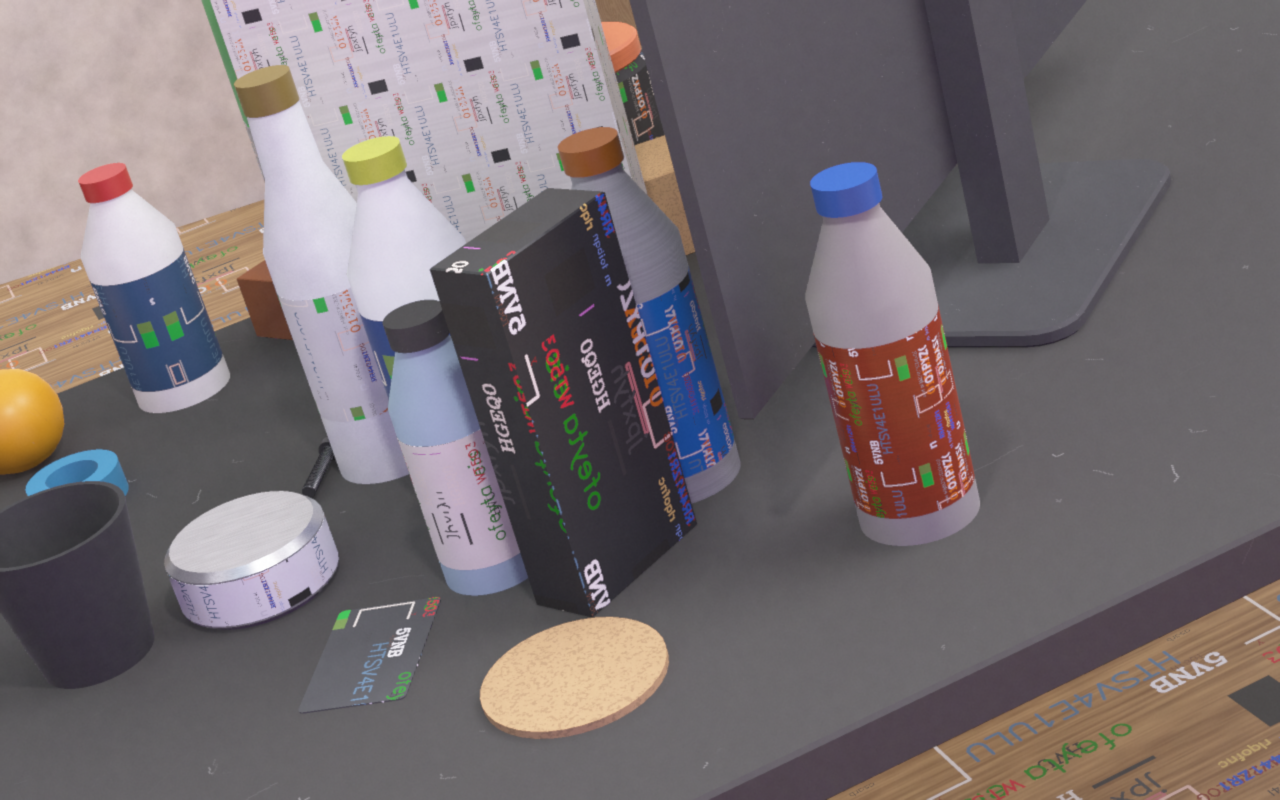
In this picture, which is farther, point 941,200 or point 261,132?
point 941,200

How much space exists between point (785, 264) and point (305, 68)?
0.322 meters

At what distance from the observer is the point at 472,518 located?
1110 mm

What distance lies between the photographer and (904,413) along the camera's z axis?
1039 millimetres

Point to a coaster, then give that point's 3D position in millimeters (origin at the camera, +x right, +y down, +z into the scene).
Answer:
[574,677], at (-30, 125, 1035)

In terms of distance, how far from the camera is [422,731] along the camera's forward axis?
1035 millimetres

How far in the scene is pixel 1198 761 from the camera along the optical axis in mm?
1852

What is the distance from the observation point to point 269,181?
1208 mm

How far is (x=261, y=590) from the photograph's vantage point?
3.764 feet

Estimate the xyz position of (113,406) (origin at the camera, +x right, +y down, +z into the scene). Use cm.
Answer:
(-33.5, 0.4, 145.8)

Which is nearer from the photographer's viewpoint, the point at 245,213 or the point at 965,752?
the point at 965,752

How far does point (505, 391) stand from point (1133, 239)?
43.1cm

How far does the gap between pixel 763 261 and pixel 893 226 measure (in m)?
0.075

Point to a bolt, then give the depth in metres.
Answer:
(319,468), 1.281 metres

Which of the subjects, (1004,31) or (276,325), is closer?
(1004,31)

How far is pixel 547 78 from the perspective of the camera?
125.5cm

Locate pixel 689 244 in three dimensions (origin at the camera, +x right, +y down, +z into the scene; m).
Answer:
(0.031, -0.098, 1.438)

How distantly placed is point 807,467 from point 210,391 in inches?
17.59

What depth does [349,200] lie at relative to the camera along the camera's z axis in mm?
1221
